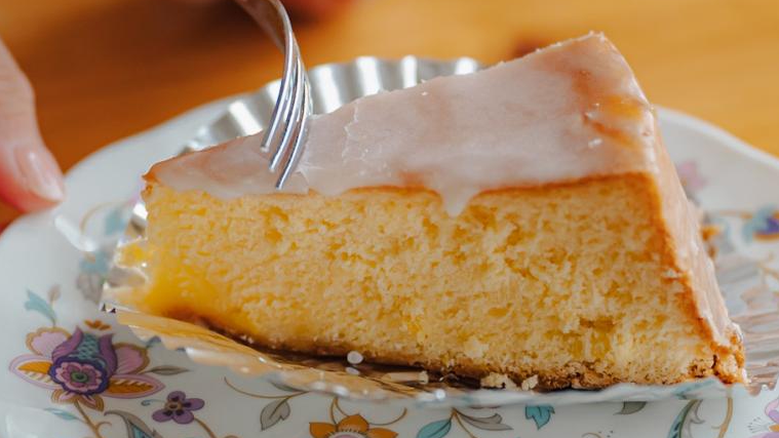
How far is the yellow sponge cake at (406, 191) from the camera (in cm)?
32.1
